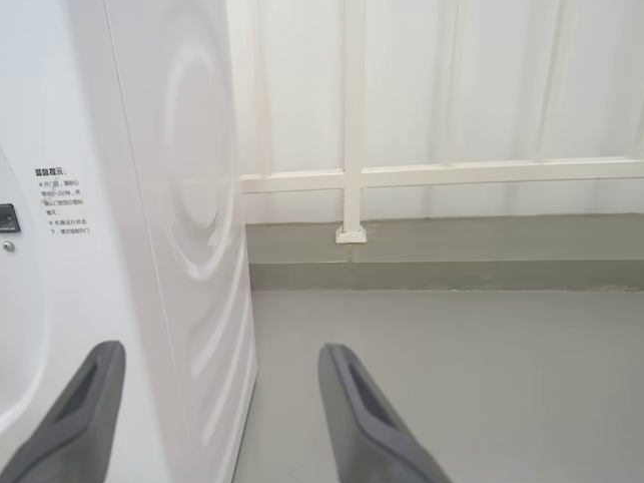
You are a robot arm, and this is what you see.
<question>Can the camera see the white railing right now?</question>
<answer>yes</answer>
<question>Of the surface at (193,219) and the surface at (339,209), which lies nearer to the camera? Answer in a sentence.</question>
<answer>I'd say the surface at (193,219).</answer>
